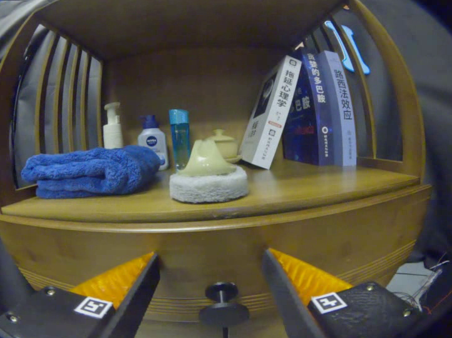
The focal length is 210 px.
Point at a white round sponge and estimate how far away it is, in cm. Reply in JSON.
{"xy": [219, 187], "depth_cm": 16.7}
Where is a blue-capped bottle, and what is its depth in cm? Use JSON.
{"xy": [179, 119], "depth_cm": 39.1}
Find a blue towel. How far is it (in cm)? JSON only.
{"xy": [96, 172], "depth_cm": 19.7}
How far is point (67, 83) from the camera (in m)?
0.288
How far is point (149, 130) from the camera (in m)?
0.410
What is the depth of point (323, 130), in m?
0.311
